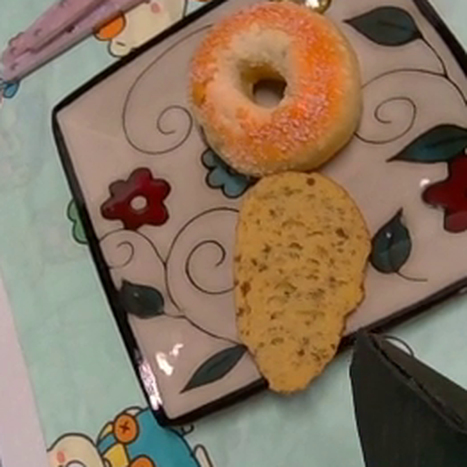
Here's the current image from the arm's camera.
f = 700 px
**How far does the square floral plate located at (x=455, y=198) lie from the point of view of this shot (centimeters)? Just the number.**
32.0

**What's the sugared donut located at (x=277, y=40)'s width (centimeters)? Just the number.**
8.4

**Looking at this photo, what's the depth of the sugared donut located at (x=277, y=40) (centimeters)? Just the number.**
34.3

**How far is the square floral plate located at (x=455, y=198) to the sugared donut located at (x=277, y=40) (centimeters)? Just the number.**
11.5

